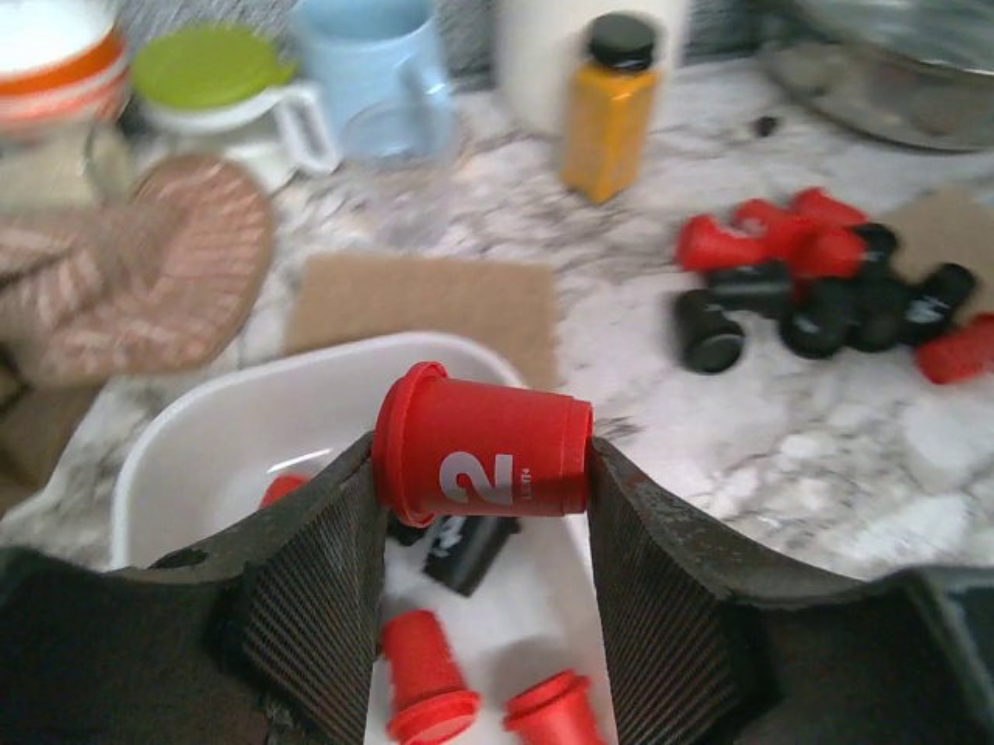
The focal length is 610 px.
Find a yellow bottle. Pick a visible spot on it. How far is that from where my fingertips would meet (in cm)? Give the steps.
Where the fingertips would meet: at (470, 448), depth ≈ 15.0 cm
Yellow bottle: at (612, 92), depth ≈ 34.7 cm
Forward = object depth - fingertip depth = 34.7 - 15.0 = 19.7 cm
Right of the fingertips ≈ 7.3 cm
Down from the fingertips ≈ -18.0 cm
Straight-line distance = sqrt(forward^2 + right^2 + down^2) = sqrt(19.7^2 + 7.3^2 + (-18.0)^2) = 27.7 cm
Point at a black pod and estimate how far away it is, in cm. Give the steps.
Location: (468, 544)
Opposite edges: (441, 525), (491, 561)
Size in the image = sqrt((491 - 441)^2 + (561 - 525)^2) = 62 px
True size ≈ 2.6 cm
Distance = focal length * true size / size in the image = 610 * 2.6 / 62 = 25.6 cm
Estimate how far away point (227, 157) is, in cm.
37.1
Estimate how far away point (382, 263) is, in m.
0.366
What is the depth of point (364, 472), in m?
0.115
